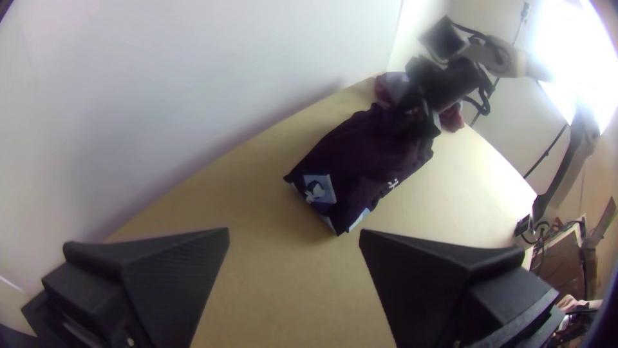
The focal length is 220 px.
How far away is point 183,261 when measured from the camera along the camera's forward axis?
0.065 m

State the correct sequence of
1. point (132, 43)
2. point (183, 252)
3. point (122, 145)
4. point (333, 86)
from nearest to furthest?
point (183, 252) < point (132, 43) < point (122, 145) < point (333, 86)

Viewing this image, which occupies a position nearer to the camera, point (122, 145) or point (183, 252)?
point (183, 252)

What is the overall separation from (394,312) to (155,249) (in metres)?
0.089

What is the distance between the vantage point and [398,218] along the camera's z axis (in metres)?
0.384

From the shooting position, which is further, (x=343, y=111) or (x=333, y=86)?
(x=333, y=86)

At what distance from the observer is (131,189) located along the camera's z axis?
1.422 ft

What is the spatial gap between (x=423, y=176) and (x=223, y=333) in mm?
499

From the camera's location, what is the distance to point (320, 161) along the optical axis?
1.239ft

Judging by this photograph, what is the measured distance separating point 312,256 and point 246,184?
18.3cm

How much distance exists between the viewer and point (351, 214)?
35.1 cm

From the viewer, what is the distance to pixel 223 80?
45.8cm

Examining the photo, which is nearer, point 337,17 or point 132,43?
point 132,43

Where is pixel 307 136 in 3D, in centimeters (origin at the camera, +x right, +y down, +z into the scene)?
(3.2, -9.6, 49.8)

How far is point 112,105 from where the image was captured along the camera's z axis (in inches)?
11.71

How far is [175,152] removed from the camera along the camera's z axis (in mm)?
481

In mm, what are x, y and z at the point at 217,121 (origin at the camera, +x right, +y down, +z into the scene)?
(-191, -143, 522)

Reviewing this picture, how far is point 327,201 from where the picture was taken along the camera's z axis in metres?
0.354

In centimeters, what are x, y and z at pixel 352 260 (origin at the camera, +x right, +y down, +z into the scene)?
(9.7, 13.5, 34.0)

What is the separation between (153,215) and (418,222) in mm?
521

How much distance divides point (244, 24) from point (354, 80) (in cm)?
59.1

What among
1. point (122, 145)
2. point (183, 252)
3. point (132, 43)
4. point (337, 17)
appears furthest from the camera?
point (337, 17)

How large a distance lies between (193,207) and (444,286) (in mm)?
417
